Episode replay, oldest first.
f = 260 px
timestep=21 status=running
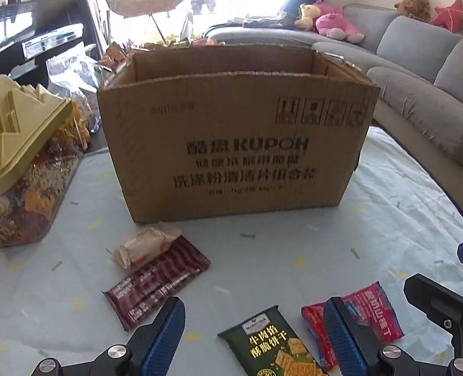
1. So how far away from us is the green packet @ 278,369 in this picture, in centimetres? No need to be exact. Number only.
14
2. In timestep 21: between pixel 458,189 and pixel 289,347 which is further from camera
pixel 458,189
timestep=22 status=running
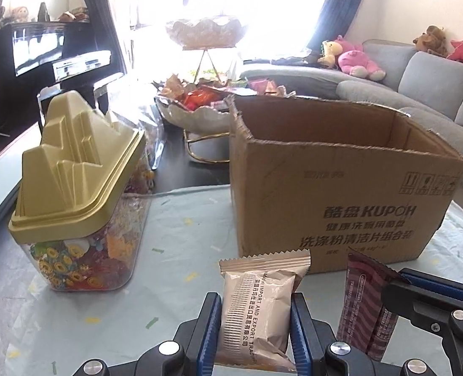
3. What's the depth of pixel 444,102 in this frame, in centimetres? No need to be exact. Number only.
126
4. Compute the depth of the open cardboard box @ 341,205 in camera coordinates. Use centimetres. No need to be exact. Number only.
20
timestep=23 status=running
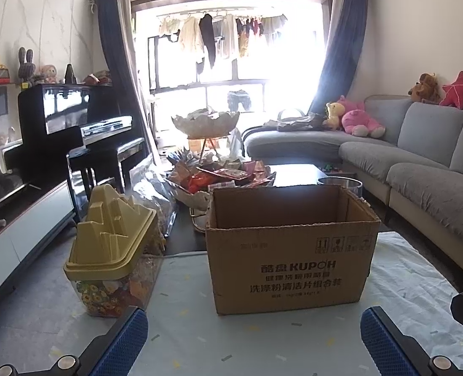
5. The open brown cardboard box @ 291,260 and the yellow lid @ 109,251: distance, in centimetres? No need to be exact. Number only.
25
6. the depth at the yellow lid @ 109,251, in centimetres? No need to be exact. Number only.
34
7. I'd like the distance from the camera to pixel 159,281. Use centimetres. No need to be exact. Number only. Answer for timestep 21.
20
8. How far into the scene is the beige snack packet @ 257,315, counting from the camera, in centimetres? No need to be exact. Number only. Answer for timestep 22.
9
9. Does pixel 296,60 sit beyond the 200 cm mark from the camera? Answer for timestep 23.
yes
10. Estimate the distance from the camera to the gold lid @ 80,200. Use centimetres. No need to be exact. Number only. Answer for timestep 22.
20
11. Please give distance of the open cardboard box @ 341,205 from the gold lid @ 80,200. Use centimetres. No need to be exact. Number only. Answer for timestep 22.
22
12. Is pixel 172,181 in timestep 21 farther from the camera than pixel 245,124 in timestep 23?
no
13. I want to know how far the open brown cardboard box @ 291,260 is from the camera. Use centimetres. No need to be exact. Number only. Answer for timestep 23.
32
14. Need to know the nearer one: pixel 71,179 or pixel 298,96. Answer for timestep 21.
pixel 298,96
